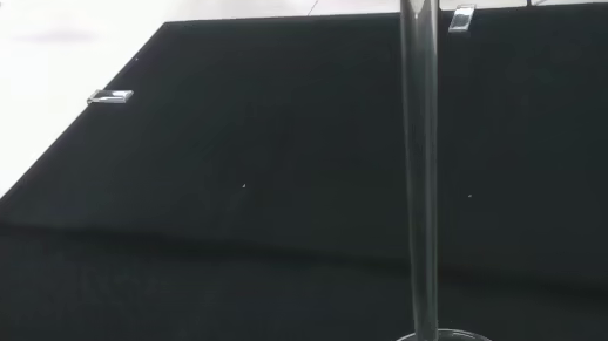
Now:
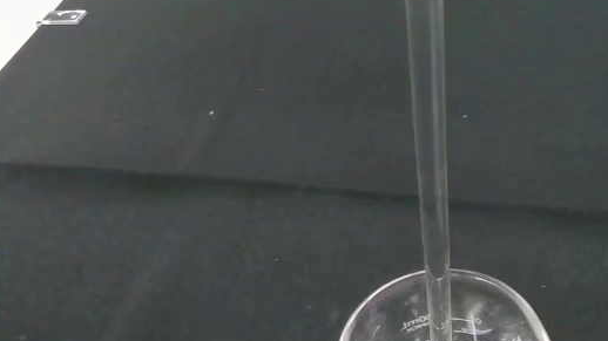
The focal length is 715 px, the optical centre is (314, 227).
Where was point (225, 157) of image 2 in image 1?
[256, 227]
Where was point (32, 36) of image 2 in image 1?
[83, 113]
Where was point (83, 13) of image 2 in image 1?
[130, 93]
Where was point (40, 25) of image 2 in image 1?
[90, 102]
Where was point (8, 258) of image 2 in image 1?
[62, 311]
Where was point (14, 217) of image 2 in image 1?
[67, 275]
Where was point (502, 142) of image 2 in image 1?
[501, 221]
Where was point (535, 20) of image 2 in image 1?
[532, 114]
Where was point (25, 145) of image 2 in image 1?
[77, 211]
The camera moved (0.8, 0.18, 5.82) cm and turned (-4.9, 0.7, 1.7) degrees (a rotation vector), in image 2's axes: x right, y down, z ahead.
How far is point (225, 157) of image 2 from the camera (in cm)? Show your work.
In image 1: (256, 227)
Lens distortion: small
Corrected for the turn = (256, 227) rotated by (4.9, -0.7, -1.7) degrees = (246, 168)
Disparity in x = 246 - 225 = 21 px
Pixels from centre = 246 - 314 = -68 px
Depth = (focal length * move right - pixels from centre * move ahead) / disparity = (715 * 0.8 - (-68) * 5.82) / 21 = (572 - (-395.76)) / 21 = 967.76 / 21 = 46.1 cm
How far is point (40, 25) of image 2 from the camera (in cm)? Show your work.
In image 1: (90, 102)
Lens distortion: small
Corrected for the turn = (90, 102) rotated by (4.9, -0.7, -1.7) degrees = (71, 44)
Disparity in x = 71 - 40 = 31 px
Pixels from centre = 71 - 314 = -243 px
Depth = (focal length * move right - pixels from centre * move ahead) / disparity = (715 * 0.8 - (-243) * 5.82) / 31 = (572 - (-1414.26)) / 31 = 1986.26 / 31 = 64.1 cm
